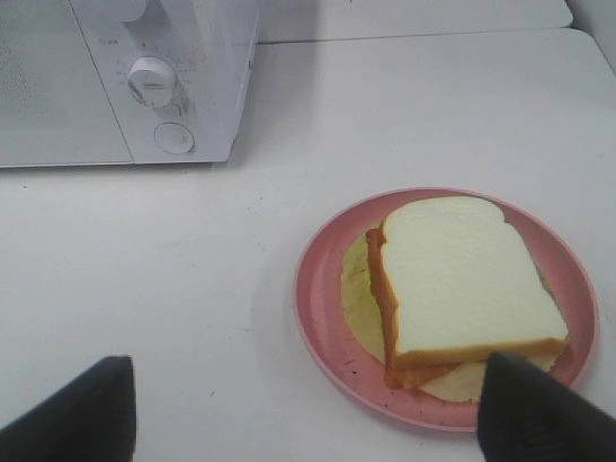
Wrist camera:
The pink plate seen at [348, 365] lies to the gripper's right.
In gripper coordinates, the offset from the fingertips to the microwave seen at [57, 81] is 200 mm left, 34 mm up and 395 mm forward.
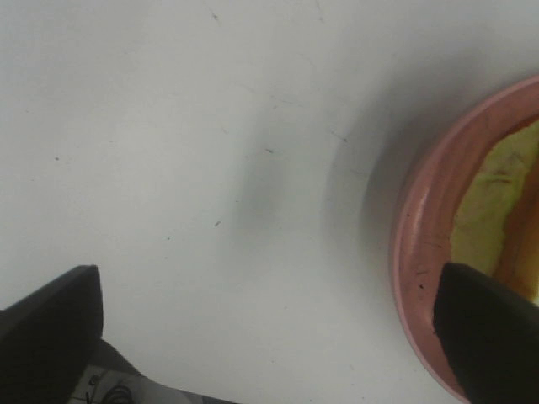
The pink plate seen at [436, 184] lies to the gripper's right.
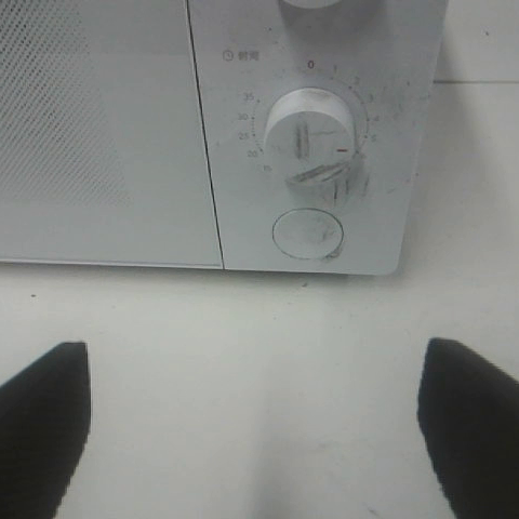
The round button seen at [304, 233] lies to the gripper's right.
